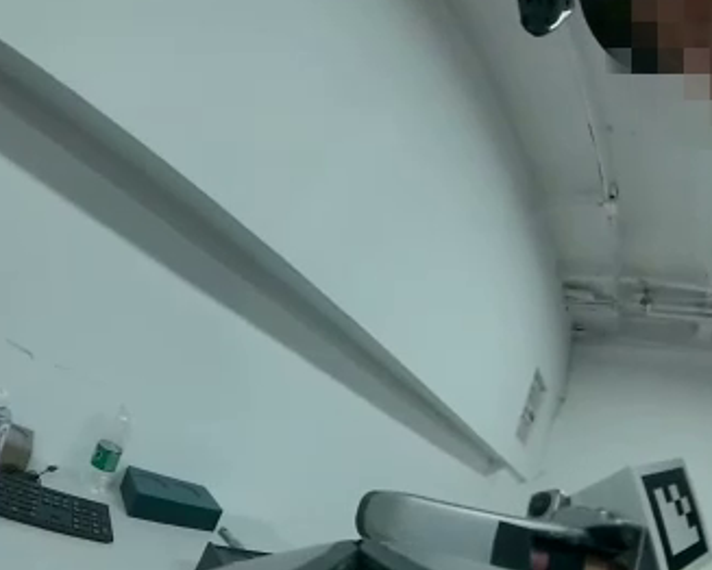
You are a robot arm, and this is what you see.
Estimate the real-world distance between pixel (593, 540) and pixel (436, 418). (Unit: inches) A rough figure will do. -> Approx. 62 in
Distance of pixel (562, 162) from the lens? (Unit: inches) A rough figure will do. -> Approx. 73 in
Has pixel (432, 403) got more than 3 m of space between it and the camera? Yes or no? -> No
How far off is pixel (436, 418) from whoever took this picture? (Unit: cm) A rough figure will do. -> Approx. 154 cm
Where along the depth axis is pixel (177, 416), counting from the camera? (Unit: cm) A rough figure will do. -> Approx. 77 cm
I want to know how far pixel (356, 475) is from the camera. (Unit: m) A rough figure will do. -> Approx. 1.17 m
